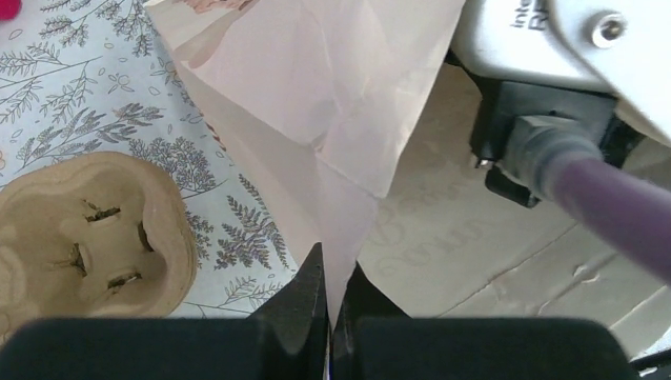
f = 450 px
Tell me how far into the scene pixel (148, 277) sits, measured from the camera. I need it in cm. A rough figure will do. 29 centimetres
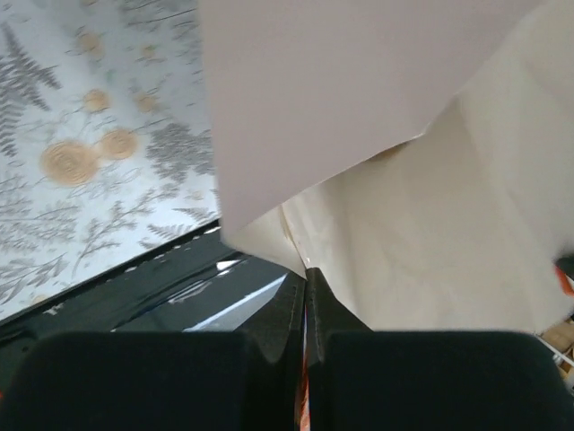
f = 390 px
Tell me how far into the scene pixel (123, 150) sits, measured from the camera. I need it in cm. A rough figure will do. 35 centimetres
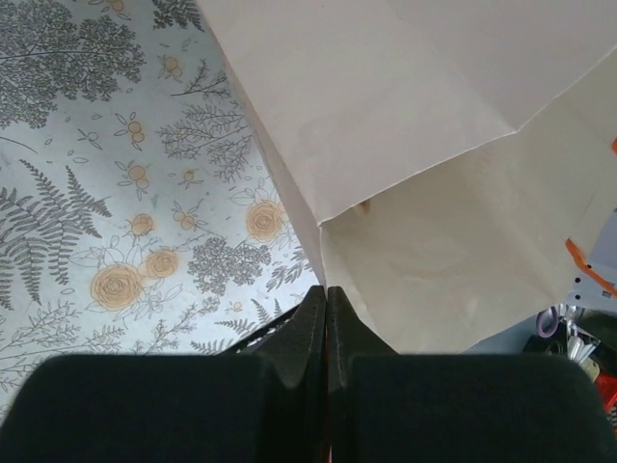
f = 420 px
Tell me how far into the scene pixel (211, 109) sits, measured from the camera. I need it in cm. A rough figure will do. 38 centimetres
